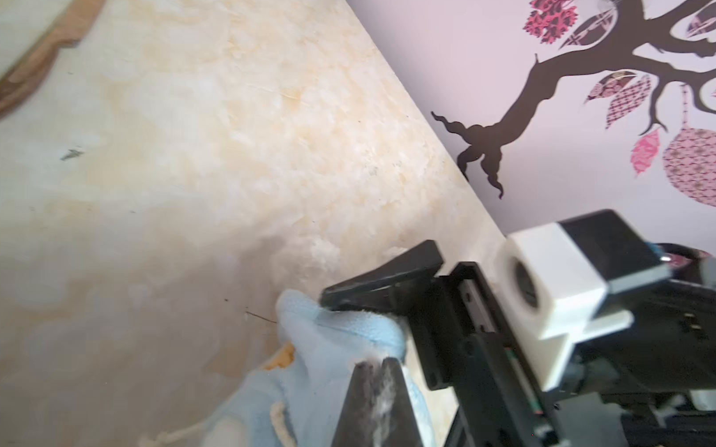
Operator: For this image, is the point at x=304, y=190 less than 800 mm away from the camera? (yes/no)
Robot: yes
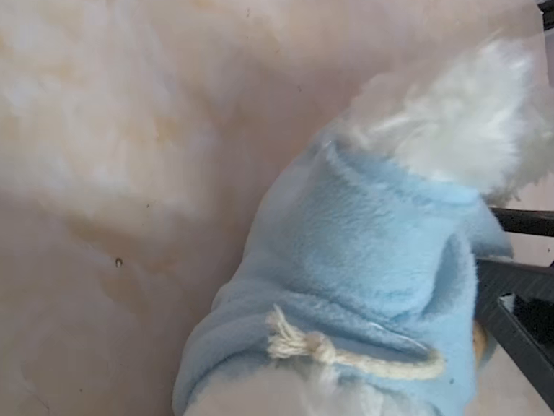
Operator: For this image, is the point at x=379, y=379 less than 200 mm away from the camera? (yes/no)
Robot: yes
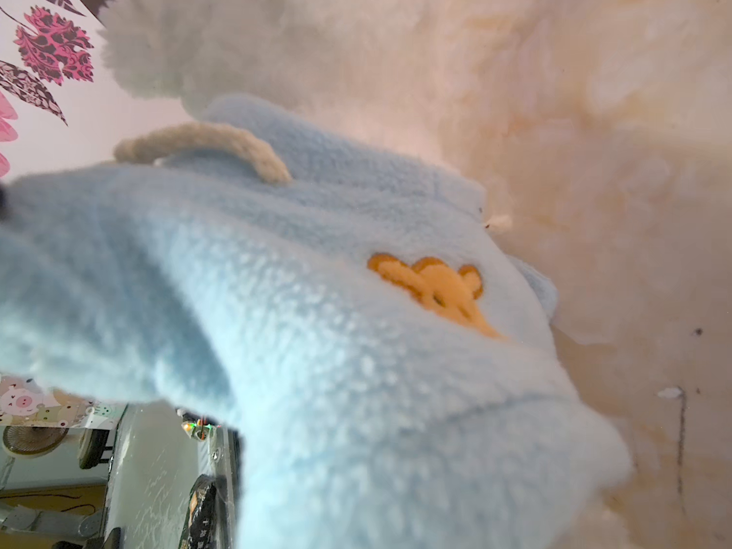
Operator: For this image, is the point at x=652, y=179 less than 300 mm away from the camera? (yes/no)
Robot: yes
